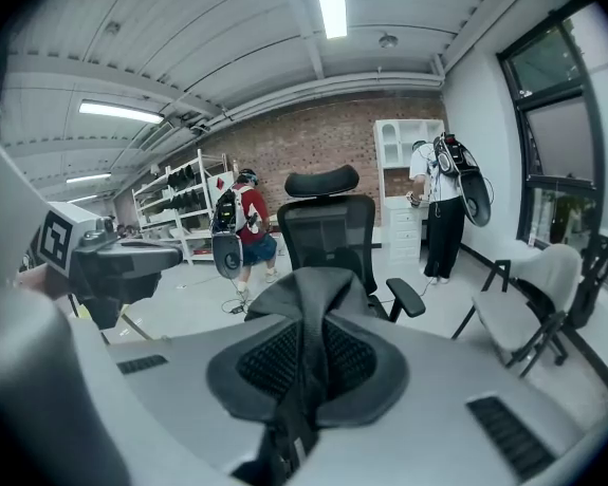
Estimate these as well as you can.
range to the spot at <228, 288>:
2.0m
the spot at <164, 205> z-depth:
2.7m
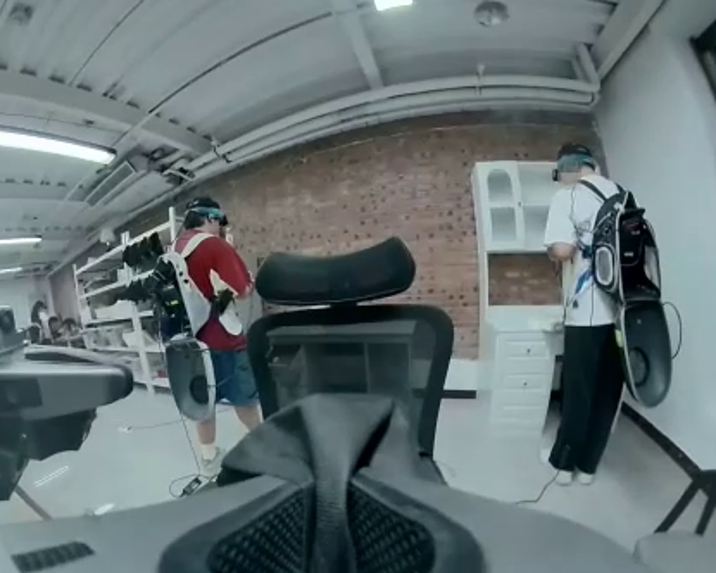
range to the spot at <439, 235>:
2.2m
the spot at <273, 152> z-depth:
2.5m
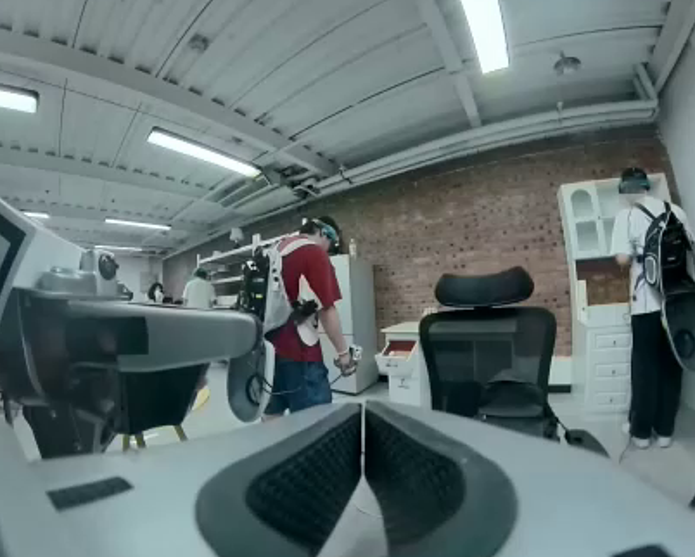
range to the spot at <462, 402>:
0.9m
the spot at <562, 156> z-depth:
1.9m
